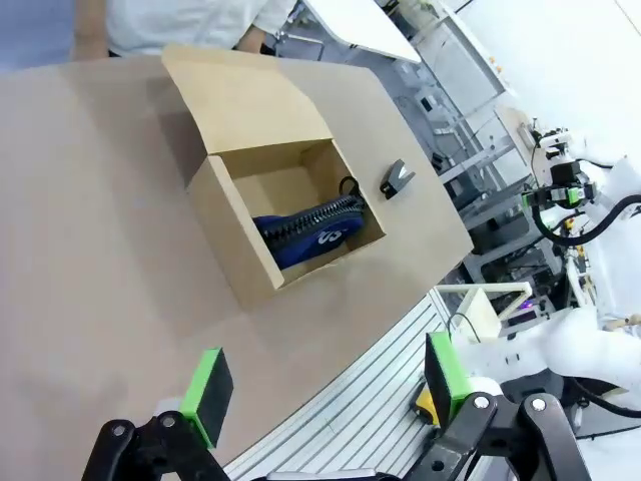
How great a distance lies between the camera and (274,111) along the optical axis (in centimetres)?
55.0

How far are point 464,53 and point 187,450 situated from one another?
4089 millimetres

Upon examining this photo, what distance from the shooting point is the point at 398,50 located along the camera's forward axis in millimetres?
1260

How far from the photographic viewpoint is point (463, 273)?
2.594 metres

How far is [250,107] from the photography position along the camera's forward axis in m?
0.523

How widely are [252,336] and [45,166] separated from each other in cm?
36.1

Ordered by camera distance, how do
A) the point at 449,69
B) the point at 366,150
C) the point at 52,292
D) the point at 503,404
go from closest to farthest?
1. the point at 503,404
2. the point at 52,292
3. the point at 366,150
4. the point at 449,69

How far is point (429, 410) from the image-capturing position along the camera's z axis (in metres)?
0.740

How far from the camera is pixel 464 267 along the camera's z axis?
2.590m

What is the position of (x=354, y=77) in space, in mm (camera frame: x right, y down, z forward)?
(88, -462, 922)

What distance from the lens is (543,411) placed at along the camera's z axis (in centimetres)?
8.3

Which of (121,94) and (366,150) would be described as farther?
(366,150)

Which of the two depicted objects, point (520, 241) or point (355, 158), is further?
point (520, 241)

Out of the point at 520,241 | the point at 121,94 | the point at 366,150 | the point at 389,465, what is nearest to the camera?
the point at 121,94

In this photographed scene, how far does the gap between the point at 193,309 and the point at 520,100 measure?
3909 mm

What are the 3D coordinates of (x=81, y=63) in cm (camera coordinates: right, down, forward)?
(-38.6, -29.3, 44.0)

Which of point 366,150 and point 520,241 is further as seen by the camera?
point 520,241

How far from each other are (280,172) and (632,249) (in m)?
2.398

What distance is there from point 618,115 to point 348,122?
3.519m

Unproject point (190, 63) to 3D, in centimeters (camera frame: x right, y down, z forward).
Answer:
(-20.3, -28.2, 48.9)

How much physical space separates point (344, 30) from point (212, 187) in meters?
0.892

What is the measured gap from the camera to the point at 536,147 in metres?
2.110

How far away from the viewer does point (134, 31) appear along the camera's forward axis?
0.533 metres
